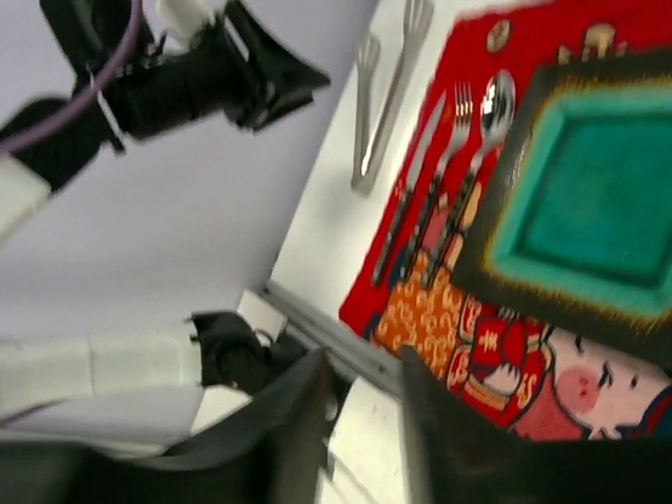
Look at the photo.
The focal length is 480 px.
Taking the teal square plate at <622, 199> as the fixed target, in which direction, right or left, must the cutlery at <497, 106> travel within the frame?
Right
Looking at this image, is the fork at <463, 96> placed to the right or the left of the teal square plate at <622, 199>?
Left
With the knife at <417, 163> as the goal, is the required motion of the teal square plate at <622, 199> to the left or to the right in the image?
Left
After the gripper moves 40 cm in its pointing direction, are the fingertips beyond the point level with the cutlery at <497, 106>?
Yes
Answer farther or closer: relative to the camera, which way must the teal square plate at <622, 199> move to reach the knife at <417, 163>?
Farther
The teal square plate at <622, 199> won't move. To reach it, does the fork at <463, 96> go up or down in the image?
Down
